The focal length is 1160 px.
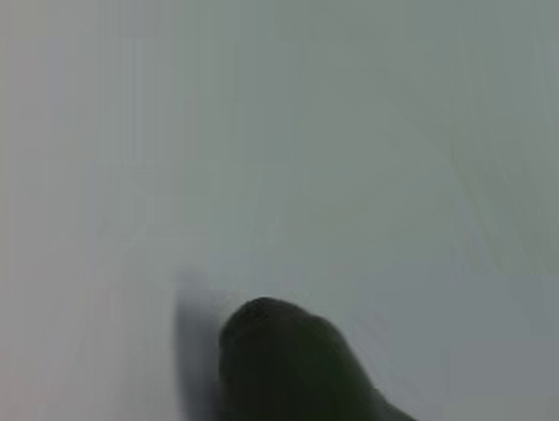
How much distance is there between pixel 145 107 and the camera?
268 mm

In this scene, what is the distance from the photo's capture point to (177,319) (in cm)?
24.3

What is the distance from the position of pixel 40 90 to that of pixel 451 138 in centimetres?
24.5

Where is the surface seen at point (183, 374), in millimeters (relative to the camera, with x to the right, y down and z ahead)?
(-19, 33, 237)

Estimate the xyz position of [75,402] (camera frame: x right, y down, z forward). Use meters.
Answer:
(-0.036, 0.033, 0.207)

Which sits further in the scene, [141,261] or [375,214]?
[375,214]

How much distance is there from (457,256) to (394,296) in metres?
0.067

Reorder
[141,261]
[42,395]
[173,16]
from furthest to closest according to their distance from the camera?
[173,16] > [141,261] > [42,395]

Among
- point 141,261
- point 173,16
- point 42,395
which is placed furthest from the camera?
point 173,16

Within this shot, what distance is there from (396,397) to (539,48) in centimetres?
39.1

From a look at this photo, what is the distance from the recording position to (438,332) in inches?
14.16

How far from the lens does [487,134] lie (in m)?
0.500

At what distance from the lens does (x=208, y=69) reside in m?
0.302

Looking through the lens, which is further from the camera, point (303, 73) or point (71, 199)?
point (303, 73)

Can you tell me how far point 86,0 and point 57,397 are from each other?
10.1 centimetres

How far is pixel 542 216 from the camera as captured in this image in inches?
20.40

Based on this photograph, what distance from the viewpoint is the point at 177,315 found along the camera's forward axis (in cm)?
24.4

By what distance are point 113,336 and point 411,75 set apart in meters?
0.248

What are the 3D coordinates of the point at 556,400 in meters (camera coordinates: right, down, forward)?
(0.101, 0.070, 0.427)

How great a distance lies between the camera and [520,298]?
441mm

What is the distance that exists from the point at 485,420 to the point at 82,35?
0.601ft

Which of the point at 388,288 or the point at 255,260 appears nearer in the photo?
the point at 255,260

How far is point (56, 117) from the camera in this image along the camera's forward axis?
238 mm
